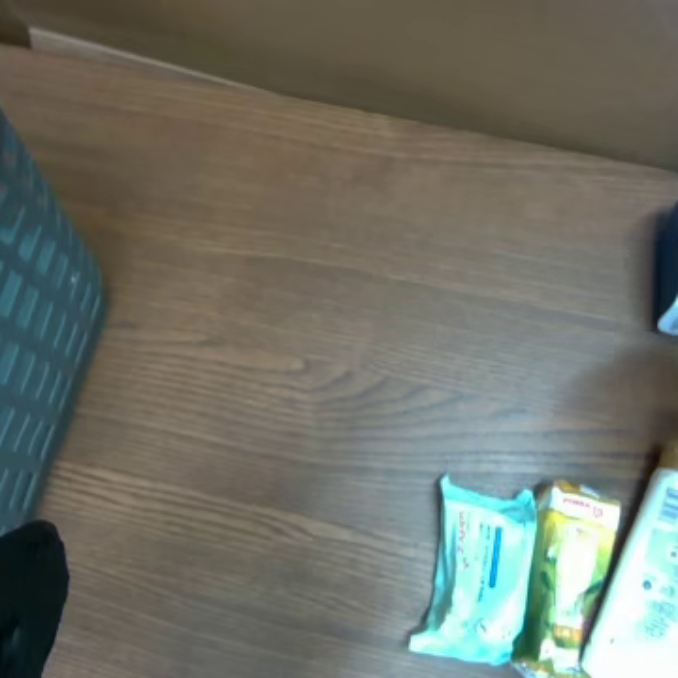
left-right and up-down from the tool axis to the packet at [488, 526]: Right: 83 millimeters and down: 245 millimeters.
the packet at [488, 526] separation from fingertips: 374 millimeters.
